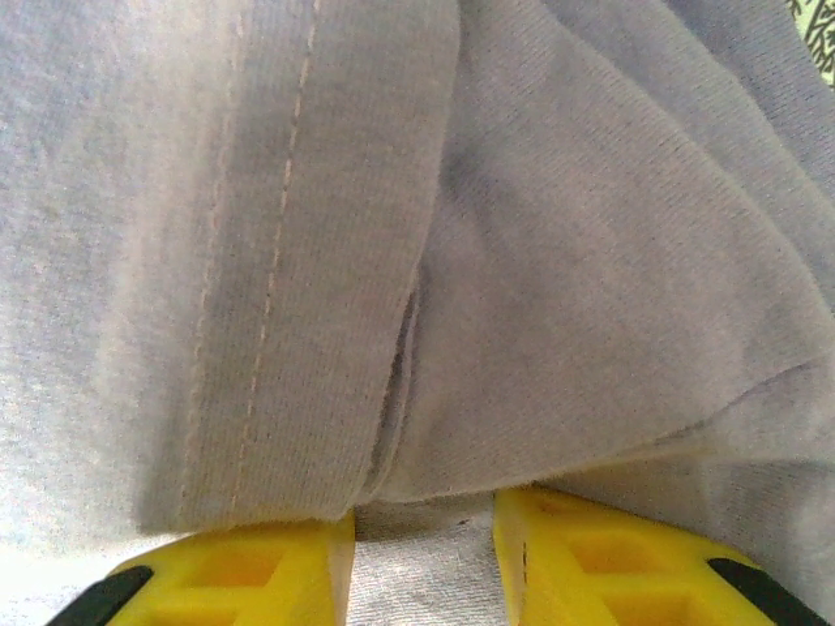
| shift to point the jaws at the cloth at (607,185) (cm; use signs: + is right and up) | [2.1, 6.0] |
| range to the cloth at (607,185) (cm) | 6.1 |
